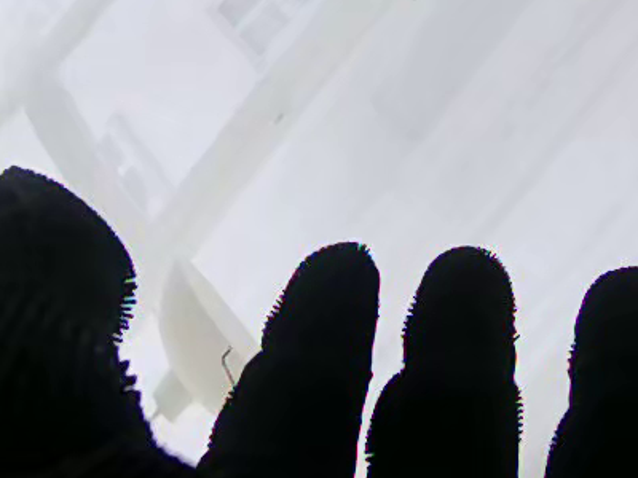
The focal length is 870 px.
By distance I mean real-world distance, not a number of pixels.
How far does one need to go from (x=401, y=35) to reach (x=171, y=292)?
0.252 m

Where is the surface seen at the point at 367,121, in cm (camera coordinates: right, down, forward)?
(3.4, -8.0, 58.4)

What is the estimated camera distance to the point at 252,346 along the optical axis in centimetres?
61.4

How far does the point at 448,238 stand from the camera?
0.542m

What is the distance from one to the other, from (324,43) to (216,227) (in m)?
0.154

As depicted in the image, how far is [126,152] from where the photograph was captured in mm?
711

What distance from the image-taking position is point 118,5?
30.26 inches

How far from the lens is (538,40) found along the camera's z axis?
519 millimetres

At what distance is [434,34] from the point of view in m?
0.563

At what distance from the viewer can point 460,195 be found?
0.541 meters

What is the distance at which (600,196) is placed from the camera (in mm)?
491

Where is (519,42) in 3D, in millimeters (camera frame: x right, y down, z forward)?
(126, -123, 526)

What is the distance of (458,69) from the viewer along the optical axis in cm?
54.8

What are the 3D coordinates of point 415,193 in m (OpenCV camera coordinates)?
(0.064, -0.030, 0.558)
